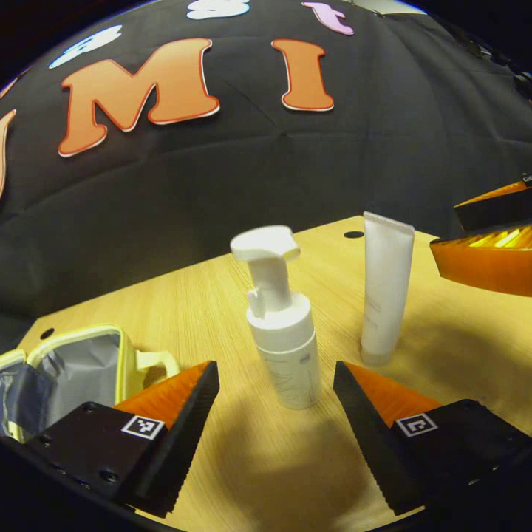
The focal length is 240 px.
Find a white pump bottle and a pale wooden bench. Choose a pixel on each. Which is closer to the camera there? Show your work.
White pump bottle: pixel (282, 325), depth ≈ 14.3 cm
Pale wooden bench: pixel (467, 347), depth ≈ 22.8 cm
Comparison: 14.3 < 22.8
Closer to the camera: white pump bottle
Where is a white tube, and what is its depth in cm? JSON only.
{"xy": [386, 288], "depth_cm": 18.7}
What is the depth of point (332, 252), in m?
0.561
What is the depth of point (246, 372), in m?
0.279
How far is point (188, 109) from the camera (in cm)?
39.8
